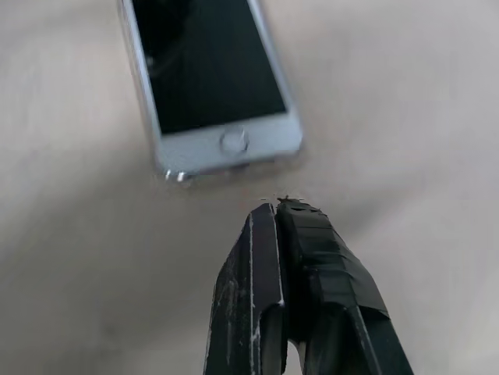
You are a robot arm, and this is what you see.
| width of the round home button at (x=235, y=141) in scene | 1.1 centimeters |
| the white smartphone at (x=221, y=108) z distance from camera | 12.6 centimeters |
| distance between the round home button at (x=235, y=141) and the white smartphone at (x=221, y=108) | 1.4 centimeters |
